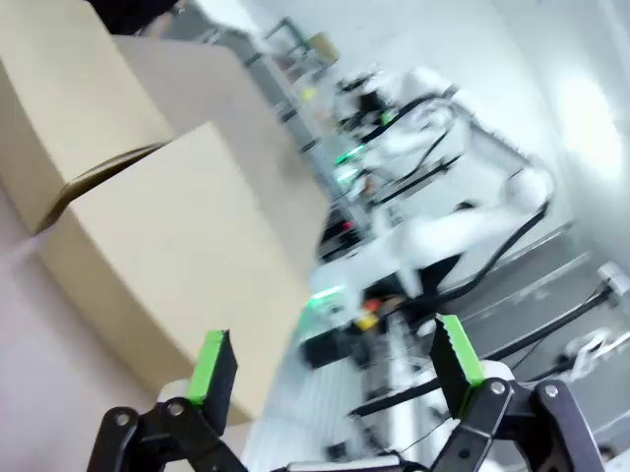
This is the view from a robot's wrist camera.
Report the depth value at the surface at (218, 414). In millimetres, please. Around 105 mm
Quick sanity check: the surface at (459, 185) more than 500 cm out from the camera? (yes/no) No
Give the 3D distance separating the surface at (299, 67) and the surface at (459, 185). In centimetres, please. Around 180.5 cm
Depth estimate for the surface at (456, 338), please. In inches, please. Around 4.6 in
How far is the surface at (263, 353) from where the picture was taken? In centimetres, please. Around 36.7 cm
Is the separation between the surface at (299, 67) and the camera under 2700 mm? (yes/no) Yes
